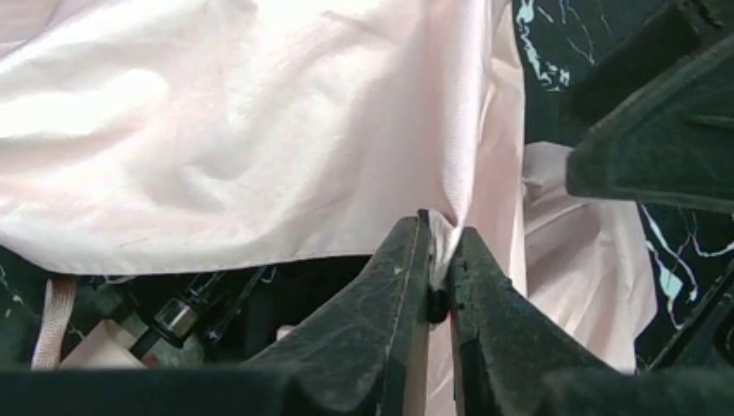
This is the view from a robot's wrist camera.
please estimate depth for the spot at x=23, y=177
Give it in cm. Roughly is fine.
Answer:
The depth is 19 cm.
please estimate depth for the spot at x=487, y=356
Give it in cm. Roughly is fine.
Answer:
The depth is 8 cm.
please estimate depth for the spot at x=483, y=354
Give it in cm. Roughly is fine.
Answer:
The depth is 8 cm.
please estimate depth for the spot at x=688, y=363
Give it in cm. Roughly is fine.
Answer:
The depth is 42 cm.
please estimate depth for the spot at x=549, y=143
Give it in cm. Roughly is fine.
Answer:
The depth is 35 cm.
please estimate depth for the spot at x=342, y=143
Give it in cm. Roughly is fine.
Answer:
The depth is 19 cm.
